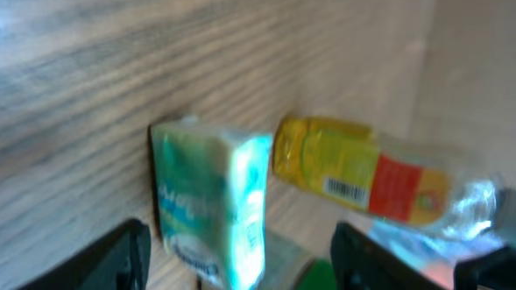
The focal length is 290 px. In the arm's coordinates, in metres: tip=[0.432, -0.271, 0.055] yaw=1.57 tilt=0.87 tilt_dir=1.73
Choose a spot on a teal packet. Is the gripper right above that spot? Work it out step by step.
Teal packet: at (211, 159)
Spot straight below the gripper: (135, 175)
Offset right in the picture ≈ 0.013 m
Offset up in the picture ≈ 0.016 m
Picture right, in the arm's axes = (cos(yaw), sin(yaw)) = (cos(1.57), sin(1.57)) = (0.001, 1.000)
Picture up, in the arm's axes = (-sin(yaw), cos(yaw)) = (-1.000, 0.001)
Move = offset right × picture right + offset up × picture up = 0.013 × (0.001, 1.000) + 0.016 × (-1.000, 0.001) = (-0.016, 0.013) m
Goal = tip + move = (0.432, -0.271) + (-0.016, 0.013) = (0.416, -0.258) m
Length of the move = √((-0.016)² + 0.013²) = 0.021 m
Lined up (within 0.02 m)? 0.021 ≥ 0.02, so no
